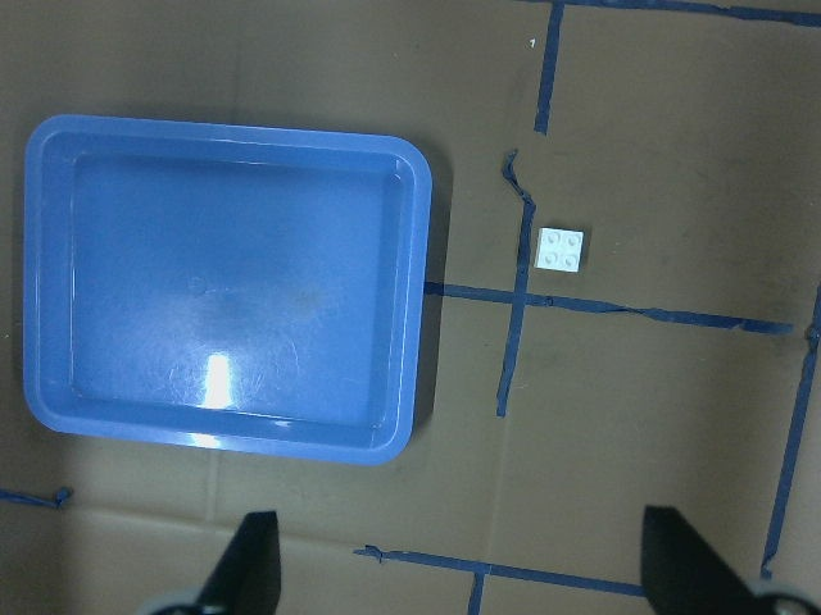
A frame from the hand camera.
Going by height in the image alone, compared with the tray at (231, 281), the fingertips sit lower.
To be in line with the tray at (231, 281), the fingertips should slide 17.0 centimeters to the left.
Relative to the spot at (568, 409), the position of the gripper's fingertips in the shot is lower.
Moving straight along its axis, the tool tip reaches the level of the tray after 35.8 centimeters.
